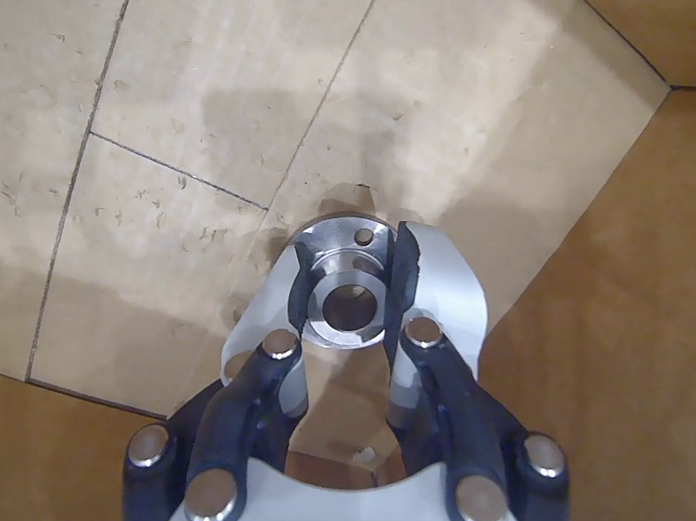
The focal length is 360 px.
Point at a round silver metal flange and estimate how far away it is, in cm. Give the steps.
Position in the image: (347, 248)
Opposite edges: (343, 213), (343, 349)
Span in pixels = 349 - 213 = 136 px
Actual span ≈ 5.0 cm
Depth = focal length · actual span / span in pixels = 360 · 5.0 / 136 = 13.2 cm
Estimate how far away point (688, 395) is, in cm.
8.8
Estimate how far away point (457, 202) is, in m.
0.13
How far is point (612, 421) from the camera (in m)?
0.10
